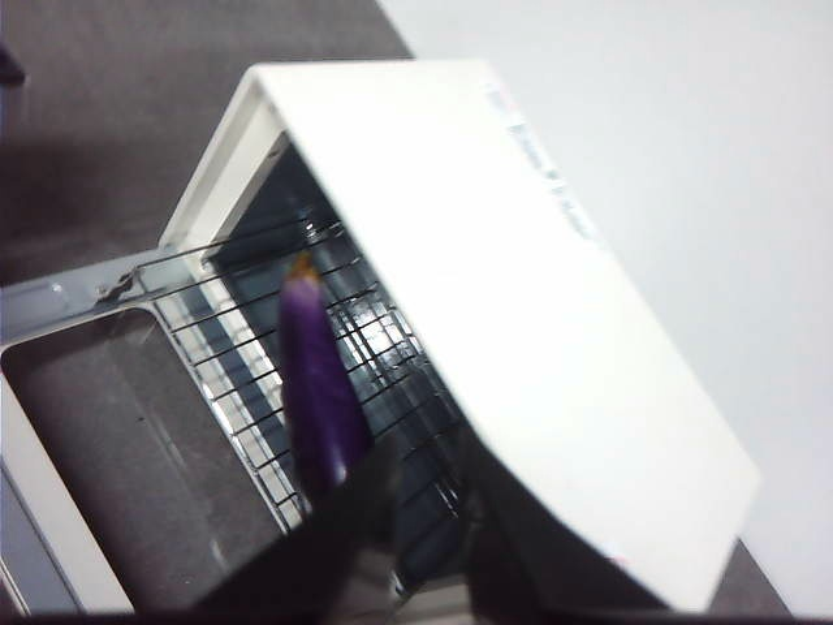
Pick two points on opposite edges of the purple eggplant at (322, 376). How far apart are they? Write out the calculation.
Real size ≈ 3.9 cm
Edges: (282, 384), (346, 372)
Apparent size = √((346 - 282)² + (384 - 372)²) = 65 px
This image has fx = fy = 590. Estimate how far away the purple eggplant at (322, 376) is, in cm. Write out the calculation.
Depth = focal length × real size / apparent size = 590 × 3.9 / 65 = 35.4 cm
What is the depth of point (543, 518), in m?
0.08
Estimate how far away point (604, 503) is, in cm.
29.5
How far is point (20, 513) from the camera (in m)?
0.29
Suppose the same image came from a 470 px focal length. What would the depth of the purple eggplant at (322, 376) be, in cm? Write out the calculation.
Depth = focal length × real size / apparent size = 470 × 3.9 / 65 = 28.2 cm
